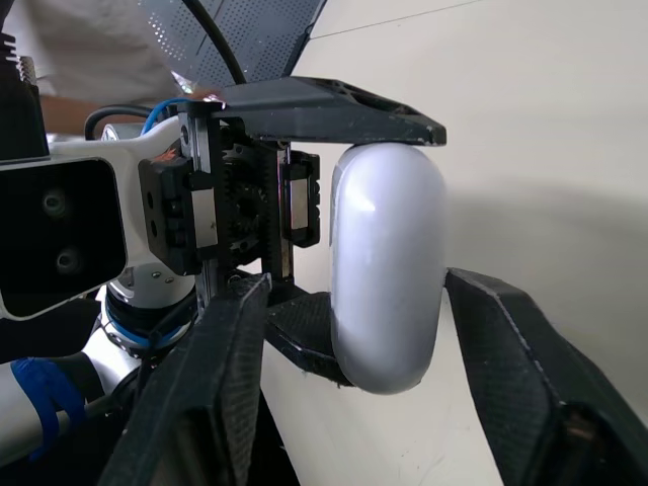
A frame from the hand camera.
[request] Give an estimate of the distance between the spot at (377, 387) and the case at pixel (390, 263). [millimetres]
[reply] 27 mm
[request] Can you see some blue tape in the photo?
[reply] Yes, at the lower left.
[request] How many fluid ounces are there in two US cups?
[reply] There are 16 US fluid ounces in two US cups.
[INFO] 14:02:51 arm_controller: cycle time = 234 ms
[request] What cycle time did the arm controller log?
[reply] 234 ms
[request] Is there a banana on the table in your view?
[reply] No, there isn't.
[request] What is the depth value of the case at pixel (390, 263), in millimetres?
[reply] 75 mm
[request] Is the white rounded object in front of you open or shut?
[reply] The white rounded object is shut.
